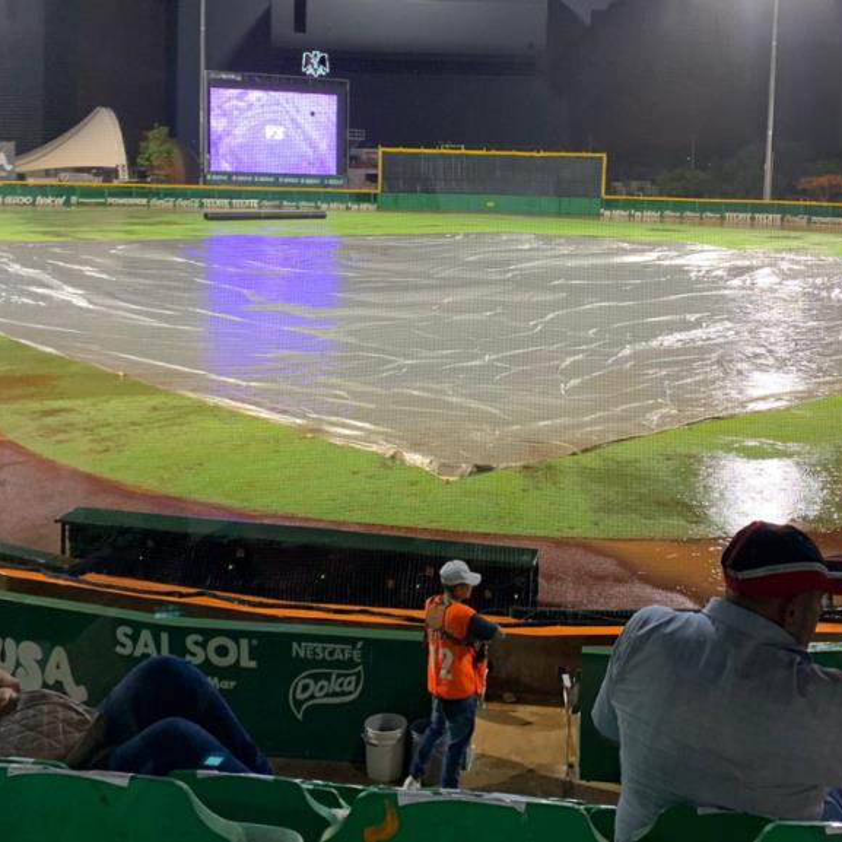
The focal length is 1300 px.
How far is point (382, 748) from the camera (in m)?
6.11
